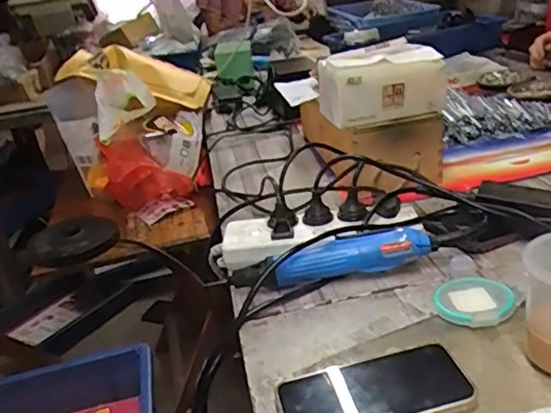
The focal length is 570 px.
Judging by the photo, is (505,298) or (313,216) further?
(313,216)

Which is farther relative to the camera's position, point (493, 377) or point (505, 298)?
point (505, 298)

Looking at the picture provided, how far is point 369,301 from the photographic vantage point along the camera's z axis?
1.843ft

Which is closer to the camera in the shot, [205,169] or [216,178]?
[216,178]

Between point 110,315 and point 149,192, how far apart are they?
0.738 metres

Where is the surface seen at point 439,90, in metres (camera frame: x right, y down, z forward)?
(0.209, -0.148, 0.720)

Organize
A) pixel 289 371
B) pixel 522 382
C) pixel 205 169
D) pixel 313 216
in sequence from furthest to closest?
pixel 205 169 → pixel 313 216 → pixel 289 371 → pixel 522 382

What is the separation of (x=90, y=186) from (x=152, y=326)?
70.0 centimetres

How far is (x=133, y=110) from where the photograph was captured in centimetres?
95.4

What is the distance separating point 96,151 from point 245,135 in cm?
25.9

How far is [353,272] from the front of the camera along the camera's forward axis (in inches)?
22.82

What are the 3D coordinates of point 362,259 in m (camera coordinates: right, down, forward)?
(0.088, 0.054, 0.578)

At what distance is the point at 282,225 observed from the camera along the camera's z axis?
629 millimetres

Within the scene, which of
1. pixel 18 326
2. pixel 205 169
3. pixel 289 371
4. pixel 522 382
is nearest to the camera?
pixel 522 382

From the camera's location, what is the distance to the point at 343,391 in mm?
439

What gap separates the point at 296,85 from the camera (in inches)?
36.29

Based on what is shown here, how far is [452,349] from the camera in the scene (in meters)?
0.481

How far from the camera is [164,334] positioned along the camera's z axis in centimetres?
153.8

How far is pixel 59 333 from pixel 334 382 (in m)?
1.323

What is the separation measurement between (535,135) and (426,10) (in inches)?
33.69

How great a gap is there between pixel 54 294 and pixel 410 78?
4.337ft

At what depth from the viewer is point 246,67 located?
4.132 feet

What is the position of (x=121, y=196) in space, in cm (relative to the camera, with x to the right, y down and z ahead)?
(-27.9, -1.9, 105.9)
